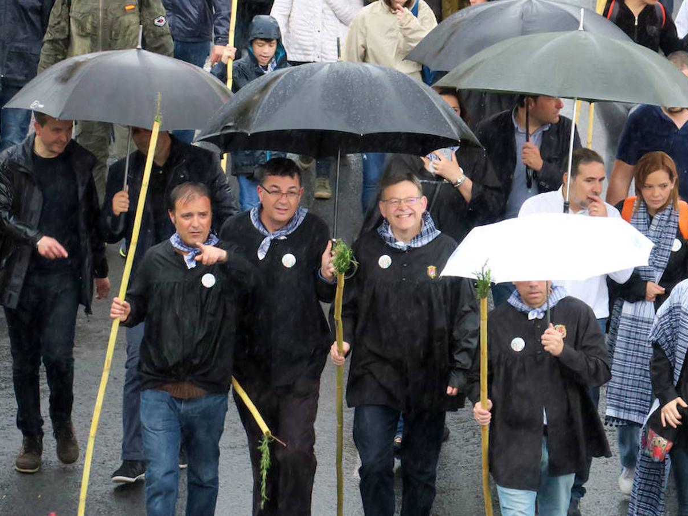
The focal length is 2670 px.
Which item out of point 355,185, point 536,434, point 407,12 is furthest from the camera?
point 355,185

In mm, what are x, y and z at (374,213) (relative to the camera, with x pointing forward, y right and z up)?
(13531, 155, 225)

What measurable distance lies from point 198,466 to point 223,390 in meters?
0.40

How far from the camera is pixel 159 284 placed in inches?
509

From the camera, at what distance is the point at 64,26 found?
784 inches

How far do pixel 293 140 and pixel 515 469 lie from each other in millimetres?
2274

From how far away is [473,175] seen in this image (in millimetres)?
15704

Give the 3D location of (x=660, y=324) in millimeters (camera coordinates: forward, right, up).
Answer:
(12915, 1527, -320)

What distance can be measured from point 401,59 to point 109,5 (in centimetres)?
259

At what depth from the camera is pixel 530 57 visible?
1392 cm

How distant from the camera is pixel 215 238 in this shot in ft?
43.5

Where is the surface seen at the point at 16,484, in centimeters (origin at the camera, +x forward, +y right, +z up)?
(1507, -184, -127)

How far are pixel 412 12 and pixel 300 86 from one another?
8.77 metres

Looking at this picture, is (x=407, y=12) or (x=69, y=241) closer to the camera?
(x=69, y=241)

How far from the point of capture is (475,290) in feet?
42.6

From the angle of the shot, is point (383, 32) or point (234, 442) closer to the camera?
point (234, 442)

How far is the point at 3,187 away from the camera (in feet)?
48.6

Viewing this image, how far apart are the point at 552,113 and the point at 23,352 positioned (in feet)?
11.2

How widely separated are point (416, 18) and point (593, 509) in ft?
23.1

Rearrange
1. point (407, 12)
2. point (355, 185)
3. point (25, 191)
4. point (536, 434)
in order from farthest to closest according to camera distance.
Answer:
point (355, 185) > point (407, 12) > point (25, 191) > point (536, 434)

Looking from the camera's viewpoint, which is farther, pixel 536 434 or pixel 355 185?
pixel 355 185

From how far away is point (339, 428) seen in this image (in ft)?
43.3

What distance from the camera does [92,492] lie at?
588 inches
